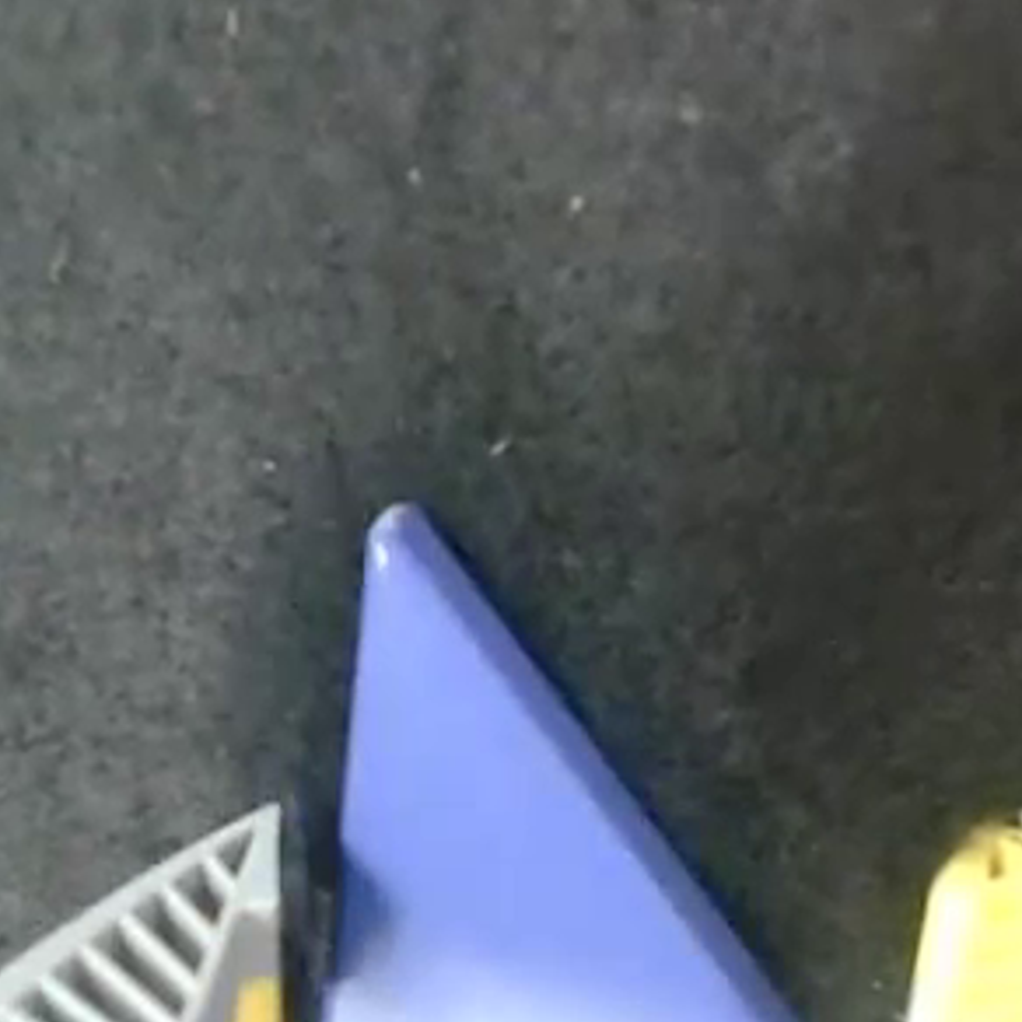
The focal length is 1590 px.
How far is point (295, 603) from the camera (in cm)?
11.6
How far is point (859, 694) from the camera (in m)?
0.112
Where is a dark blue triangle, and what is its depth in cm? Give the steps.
Pixel: (509, 939)
Opposite edges: (340, 913), (751, 952)
Span in pixels = √((751 - 340)² + (952 - 913)²) = 413 px
True span ≈ 3.0 cm
Distance = focal length · true span / span in pixels = 1590 · 3.0 / 413 = 11.5 cm
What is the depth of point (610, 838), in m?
0.112
